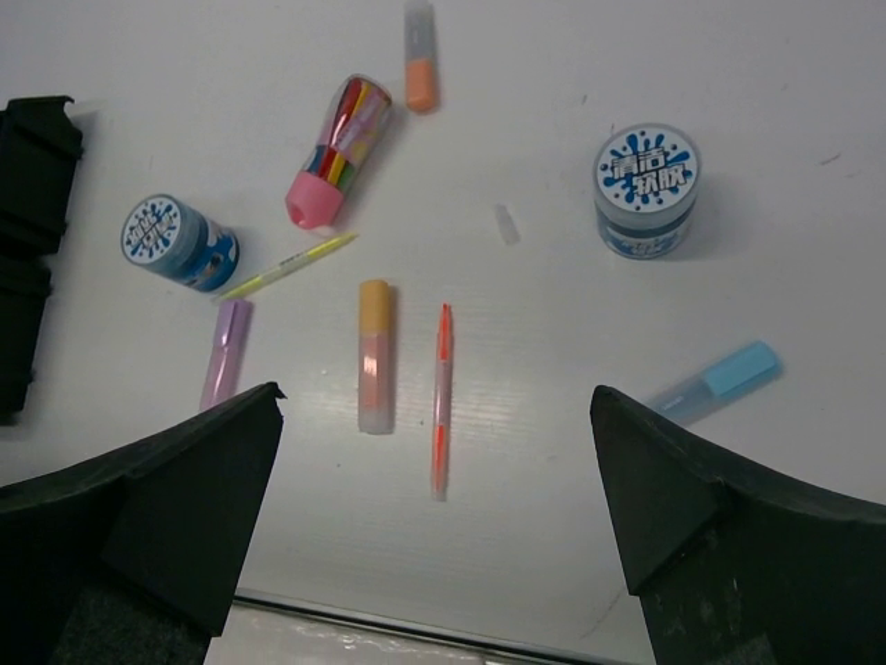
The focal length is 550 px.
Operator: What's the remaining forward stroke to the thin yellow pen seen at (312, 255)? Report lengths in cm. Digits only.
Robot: 26.6
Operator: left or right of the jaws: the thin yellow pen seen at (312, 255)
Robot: left
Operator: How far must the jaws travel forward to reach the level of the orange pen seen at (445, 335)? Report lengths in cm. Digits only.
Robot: 18.0
